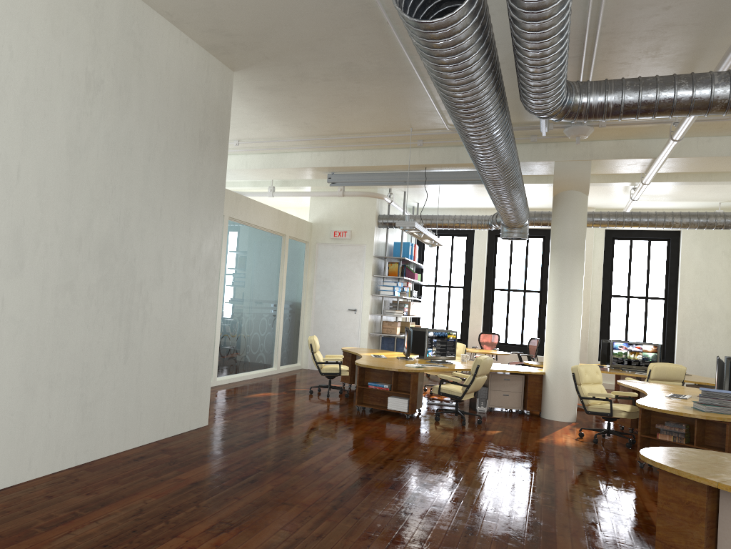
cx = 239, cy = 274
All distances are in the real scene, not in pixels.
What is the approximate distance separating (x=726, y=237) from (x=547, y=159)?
785 cm

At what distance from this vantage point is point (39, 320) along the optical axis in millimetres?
5181

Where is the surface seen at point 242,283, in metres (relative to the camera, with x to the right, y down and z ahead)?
(0.06, 0.17, 12.20)

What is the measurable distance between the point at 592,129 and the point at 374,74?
3.53 m

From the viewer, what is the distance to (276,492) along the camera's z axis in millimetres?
5314

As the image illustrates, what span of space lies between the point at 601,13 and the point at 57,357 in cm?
569

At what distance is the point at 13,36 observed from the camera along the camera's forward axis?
479cm

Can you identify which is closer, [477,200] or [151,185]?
[151,185]

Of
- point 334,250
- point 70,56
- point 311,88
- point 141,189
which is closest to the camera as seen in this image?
point 70,56

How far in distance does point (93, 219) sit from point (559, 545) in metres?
4.53

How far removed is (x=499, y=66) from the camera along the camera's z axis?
16.8ft

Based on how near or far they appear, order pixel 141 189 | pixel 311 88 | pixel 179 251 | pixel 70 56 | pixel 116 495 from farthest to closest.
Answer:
pixel 311 88, pixel 179 251, pixel 141 189, pixel 70 56, pixel 116 495

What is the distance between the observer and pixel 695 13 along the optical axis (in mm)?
5677

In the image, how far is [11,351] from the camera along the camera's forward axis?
4931 millimetres

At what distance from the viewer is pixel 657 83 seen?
5201mm

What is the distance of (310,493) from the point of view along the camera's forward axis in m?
5.36

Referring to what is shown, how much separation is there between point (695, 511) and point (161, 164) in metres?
5.27

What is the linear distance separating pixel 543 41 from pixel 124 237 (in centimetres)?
388

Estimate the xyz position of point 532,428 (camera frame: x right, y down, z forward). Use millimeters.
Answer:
(4308, 2255, 9280)

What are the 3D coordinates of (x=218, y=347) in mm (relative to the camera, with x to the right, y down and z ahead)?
(-373, 1289, 11264)

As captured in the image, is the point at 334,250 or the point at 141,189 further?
the point at 334,250

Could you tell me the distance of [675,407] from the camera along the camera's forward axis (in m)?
7.07
